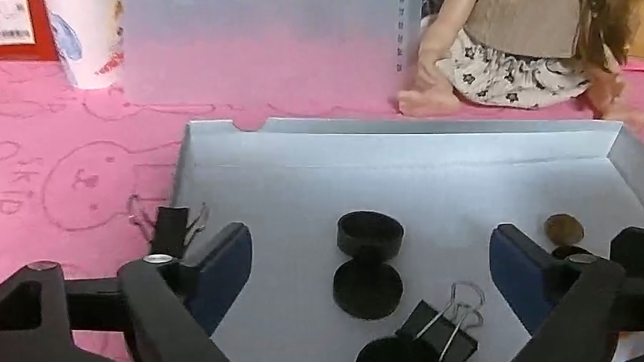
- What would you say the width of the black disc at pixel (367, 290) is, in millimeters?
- Approximately 33mm
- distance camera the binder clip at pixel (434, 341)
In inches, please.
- Approximately 8.5in
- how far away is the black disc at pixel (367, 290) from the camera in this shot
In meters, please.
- Approximately 0.241m
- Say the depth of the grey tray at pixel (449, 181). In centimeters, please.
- Approximately 32.0cm
